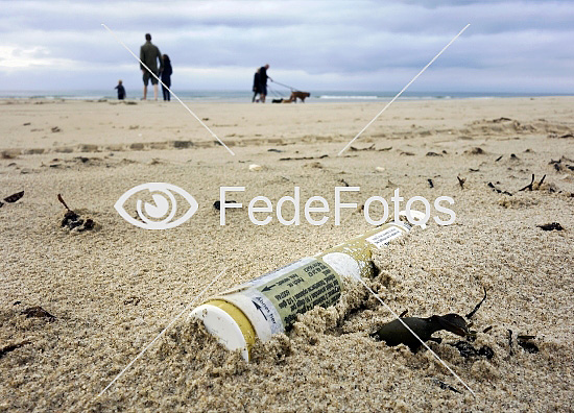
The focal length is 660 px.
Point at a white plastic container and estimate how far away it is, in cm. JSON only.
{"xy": [290, 291], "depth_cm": 29.4}
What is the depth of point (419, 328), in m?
0.291
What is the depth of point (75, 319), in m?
0.313
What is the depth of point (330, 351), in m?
0.283
